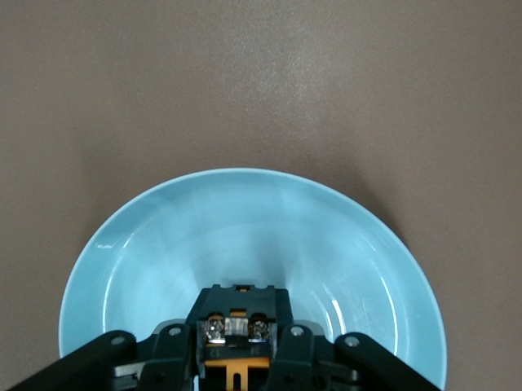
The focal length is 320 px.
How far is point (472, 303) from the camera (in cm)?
15.9
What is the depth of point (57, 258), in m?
0.172
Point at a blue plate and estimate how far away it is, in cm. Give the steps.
Position in the image: (225, 227)
Edges: (80, 255), (429, 285)
Size in pixels = sqrt((429 - 80)^2 + (285 - 255)^2) = 350 px
Real size ≈ 16.1 cm
Depth = focal length * real size / size in pixels = 320 * 16.1 / 350 = 14.7 cm
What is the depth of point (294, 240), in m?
0.155
